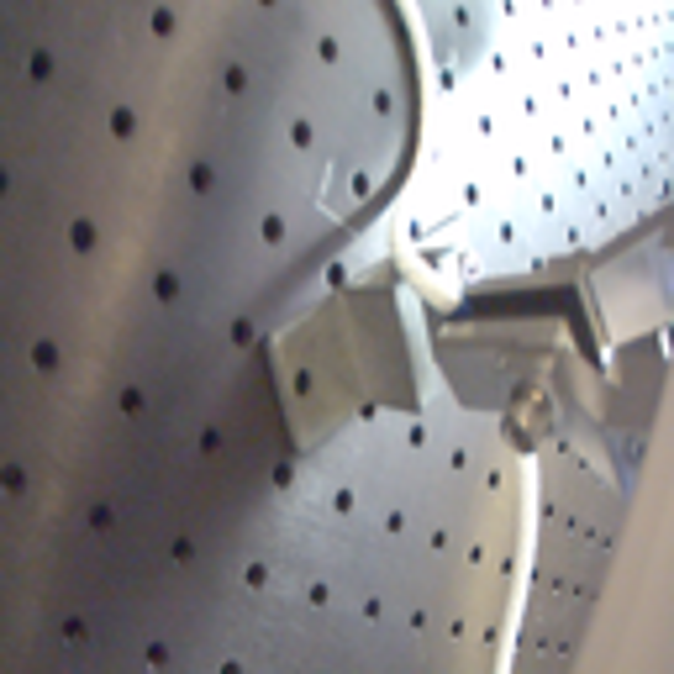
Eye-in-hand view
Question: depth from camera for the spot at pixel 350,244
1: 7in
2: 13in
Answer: 1

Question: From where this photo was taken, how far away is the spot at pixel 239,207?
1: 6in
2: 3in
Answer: 1

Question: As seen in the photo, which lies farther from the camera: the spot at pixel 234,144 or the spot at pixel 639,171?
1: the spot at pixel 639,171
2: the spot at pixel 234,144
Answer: 1

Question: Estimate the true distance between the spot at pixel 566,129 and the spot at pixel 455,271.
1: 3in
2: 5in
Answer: 2

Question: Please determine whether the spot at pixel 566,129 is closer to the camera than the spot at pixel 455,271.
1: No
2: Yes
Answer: 1

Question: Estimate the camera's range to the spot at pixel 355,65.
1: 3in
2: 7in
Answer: 2

